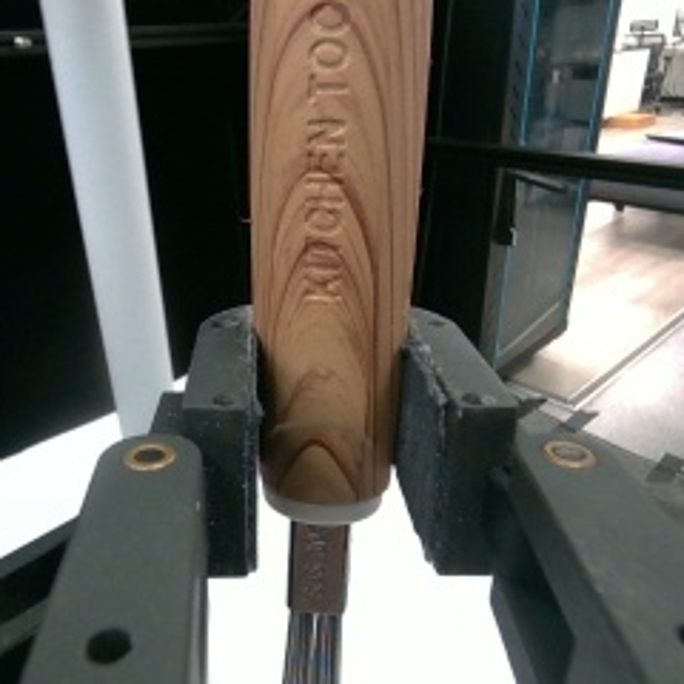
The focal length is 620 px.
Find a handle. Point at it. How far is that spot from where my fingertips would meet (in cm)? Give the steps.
Where the fingertips would meet: pixel (335, 377), depth ≈ 11.2 cm
Handle: pixel (340, 243), depth ≈ 8.4 cm
Forward = object depth - fingertip depth = 8.4 - 11.2 = -2.8 cm
Right of the fingertips ≈ -0.2 cm
Down from the fingertips ≈ -2.0 cm
Total distance = sqrt(forward^2 + right^2 + down^2) = sqrt((-2.8)^2 + (-0.2)^2 + (-2.0)^2) = 3.4 cm
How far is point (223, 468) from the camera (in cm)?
7.6
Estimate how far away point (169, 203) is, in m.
1.348
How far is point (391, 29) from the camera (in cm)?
7.8
